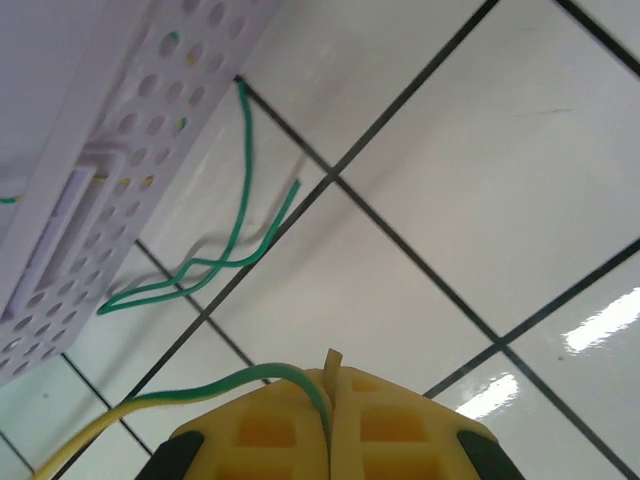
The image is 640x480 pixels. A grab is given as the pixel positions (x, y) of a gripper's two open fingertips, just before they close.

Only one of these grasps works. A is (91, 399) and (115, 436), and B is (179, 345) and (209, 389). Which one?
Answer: A

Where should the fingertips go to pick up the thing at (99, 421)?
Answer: [[111, 381], [140, 424]]

